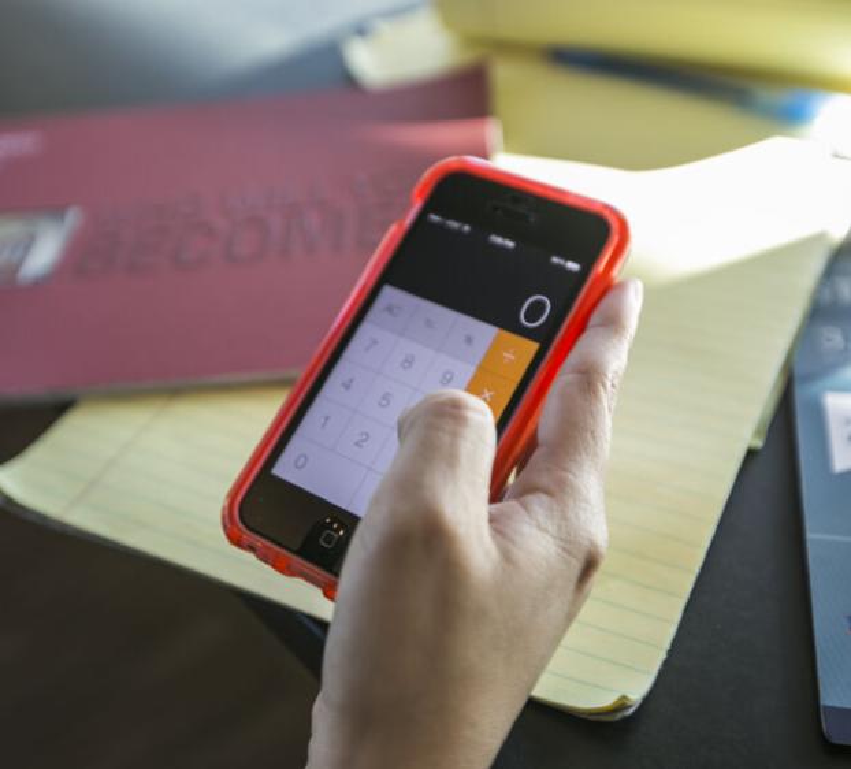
the smartphone distance from lens - 397 mm.
the red phone case distance to camera - 405 mm.
nearer the camera, the spot at pixel column 820, row 140 or the spot at pixel column 534, row 274 - The spot at pixel column 534, row 274.
